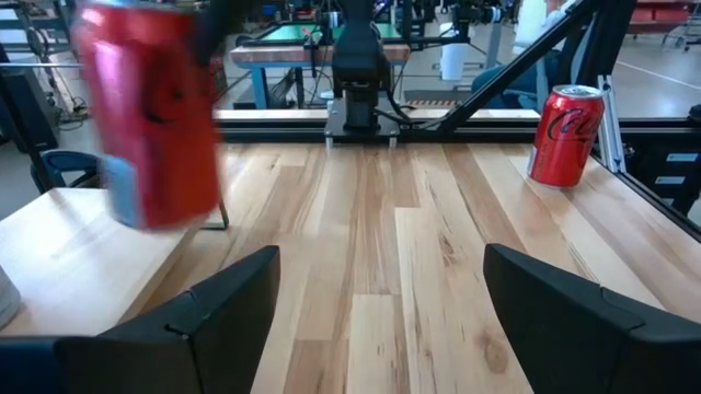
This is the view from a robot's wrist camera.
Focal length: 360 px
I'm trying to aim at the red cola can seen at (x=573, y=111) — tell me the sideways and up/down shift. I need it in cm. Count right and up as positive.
[+24.9, +1.3]

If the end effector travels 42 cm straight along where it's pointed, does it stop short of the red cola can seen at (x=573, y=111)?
no

